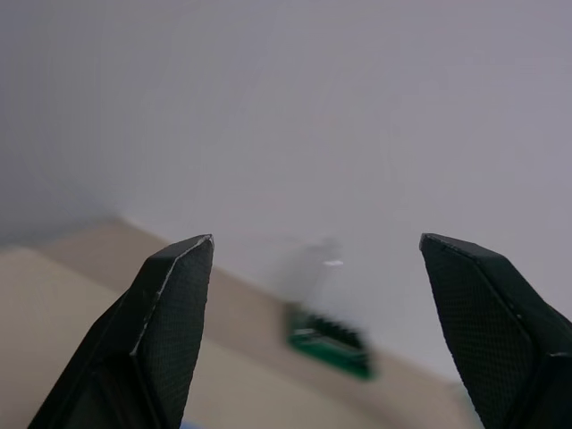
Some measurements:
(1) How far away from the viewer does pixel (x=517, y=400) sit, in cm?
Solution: roughly 6.1 centimetres
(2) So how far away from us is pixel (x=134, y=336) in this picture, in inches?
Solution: roughly 2.3 inches
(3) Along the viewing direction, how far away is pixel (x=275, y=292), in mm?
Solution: roughly 669 millimetres
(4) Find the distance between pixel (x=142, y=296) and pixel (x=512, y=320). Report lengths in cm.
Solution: roughly 6.8 centimetres
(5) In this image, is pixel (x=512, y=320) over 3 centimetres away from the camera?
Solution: yes
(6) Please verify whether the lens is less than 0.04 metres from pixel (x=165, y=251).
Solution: no
